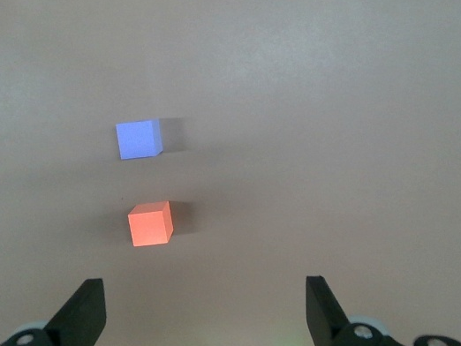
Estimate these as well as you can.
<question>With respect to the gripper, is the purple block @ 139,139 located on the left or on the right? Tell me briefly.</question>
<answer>Going by the photo, left.</answer>
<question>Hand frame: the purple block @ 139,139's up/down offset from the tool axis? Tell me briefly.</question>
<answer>A correction of 45 mm up.</answer>
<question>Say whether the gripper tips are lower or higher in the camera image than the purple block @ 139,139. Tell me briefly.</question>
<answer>In the camera image, the gripper tips appear lower than the purple block @ 139,139.</answer>
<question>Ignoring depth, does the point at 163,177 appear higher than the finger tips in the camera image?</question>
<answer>Yes.</answer>
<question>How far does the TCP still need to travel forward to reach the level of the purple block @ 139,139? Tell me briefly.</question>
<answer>That'd be 410 mm.</answer>
